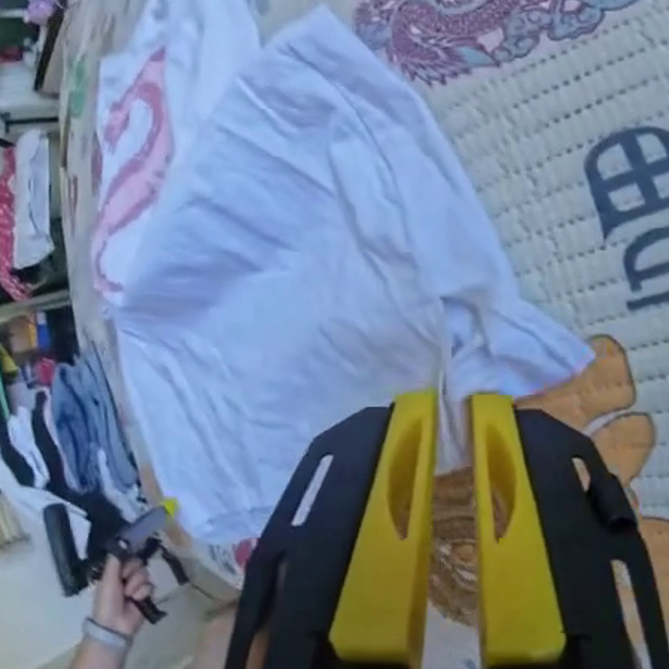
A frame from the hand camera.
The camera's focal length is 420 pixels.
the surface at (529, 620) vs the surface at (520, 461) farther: The surface at (520, 461).
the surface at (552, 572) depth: 5.6cm.
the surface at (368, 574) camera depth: 6.5cm.
